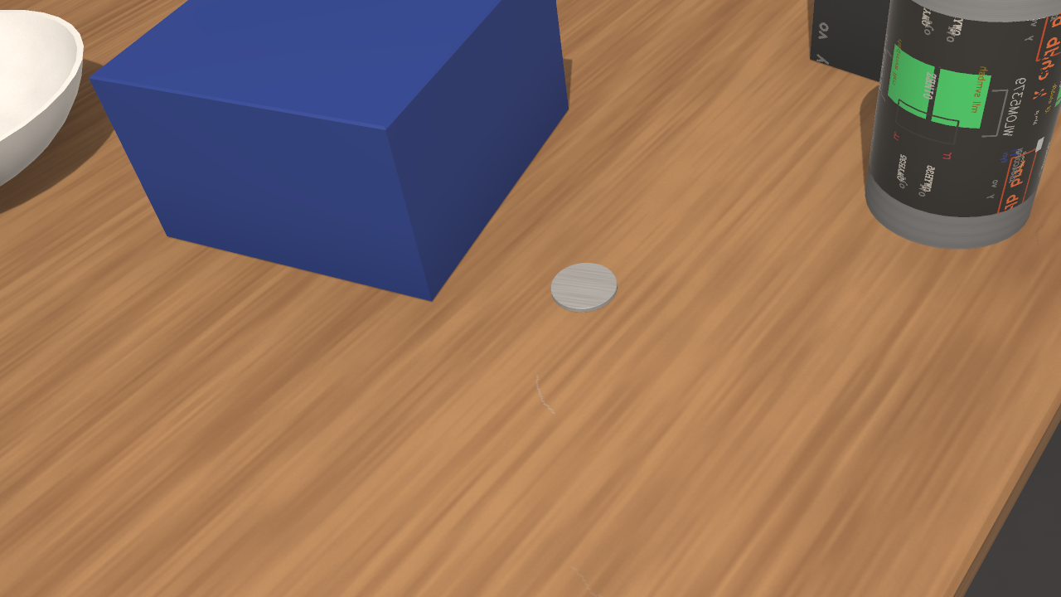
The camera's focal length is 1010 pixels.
point <879, 48> distance from the box seen at <338, 127> (mm) = 239
point <58, 493> z distance from camera (mm) = 332
camera depth of the coin seen at <583, 287> (mm) = 368
farther of point <2, 511> and point <3, 320> = point <3, 320>
more distant of the box seen at <338, 127> / point <879, 48> = point <879, 48>
